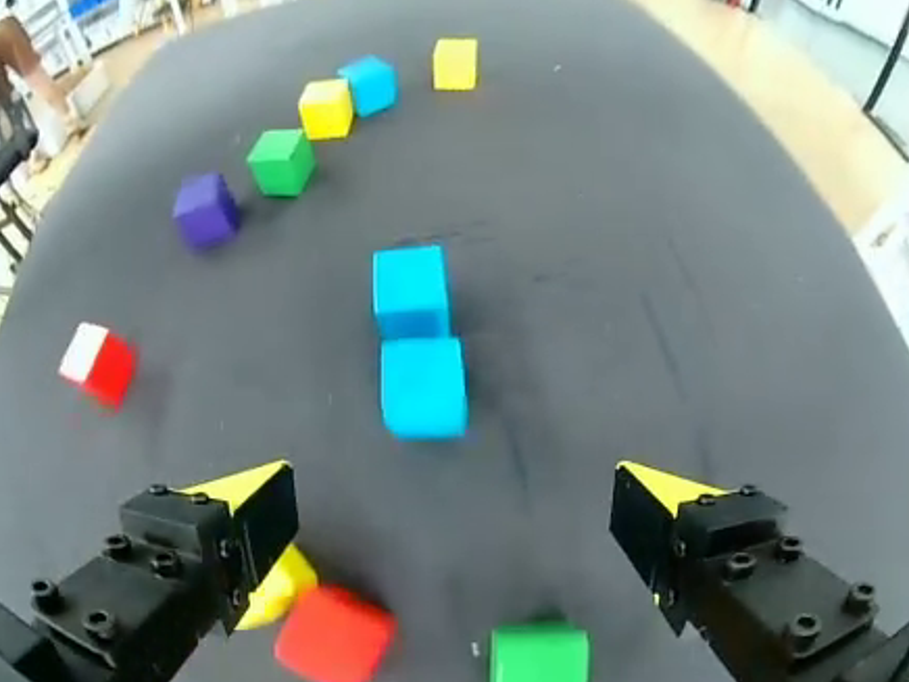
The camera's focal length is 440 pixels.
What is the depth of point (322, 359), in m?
0.193
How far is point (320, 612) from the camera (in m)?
0.112
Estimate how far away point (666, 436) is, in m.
0.175
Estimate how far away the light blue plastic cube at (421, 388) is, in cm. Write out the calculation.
Physical size ≈ 2.9 cm
Edges: (382, 388), (463, 388)
Size in pixels = 463 − 382 = 81 px
Depth = focal length × physical size / size in pixels = 440 × 2.9 / 81 = 15.8 cm
